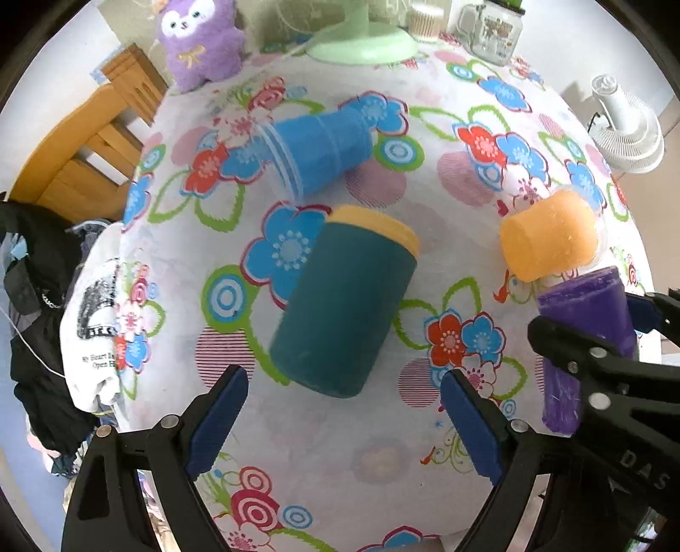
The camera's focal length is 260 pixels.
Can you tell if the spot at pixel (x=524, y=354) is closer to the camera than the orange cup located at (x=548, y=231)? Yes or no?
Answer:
no
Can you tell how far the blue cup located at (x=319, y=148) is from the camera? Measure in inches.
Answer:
around 6.4in
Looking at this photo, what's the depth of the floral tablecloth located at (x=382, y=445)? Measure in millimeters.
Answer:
around 174mm
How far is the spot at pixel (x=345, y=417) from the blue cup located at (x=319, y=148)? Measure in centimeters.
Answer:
around 19.6cm
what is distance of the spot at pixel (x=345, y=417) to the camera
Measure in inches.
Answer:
around 7.1in
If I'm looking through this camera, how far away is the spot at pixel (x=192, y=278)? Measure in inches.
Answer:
around 8.2in
